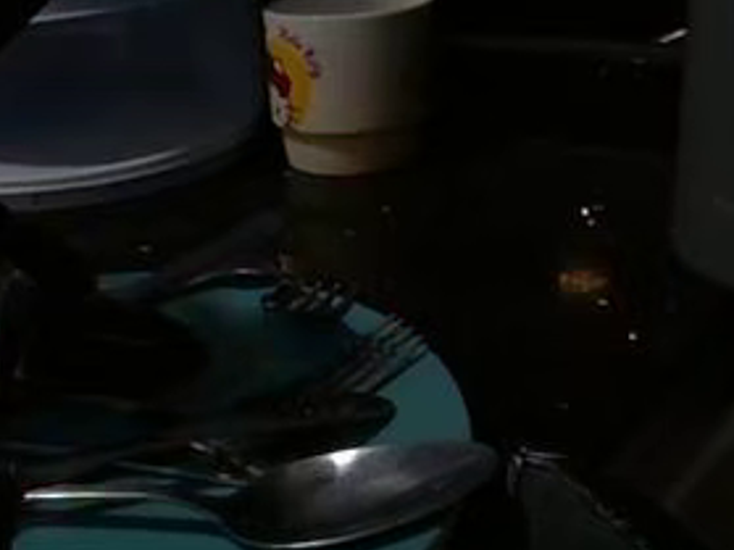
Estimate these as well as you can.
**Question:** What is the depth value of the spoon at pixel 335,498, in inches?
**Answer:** 9.9

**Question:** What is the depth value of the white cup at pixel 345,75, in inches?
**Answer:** 20.8

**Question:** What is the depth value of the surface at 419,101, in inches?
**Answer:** 21.8

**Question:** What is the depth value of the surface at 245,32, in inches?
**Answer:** 23.1

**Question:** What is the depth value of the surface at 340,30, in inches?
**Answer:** 20.5

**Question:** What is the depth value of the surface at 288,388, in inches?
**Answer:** 12.6

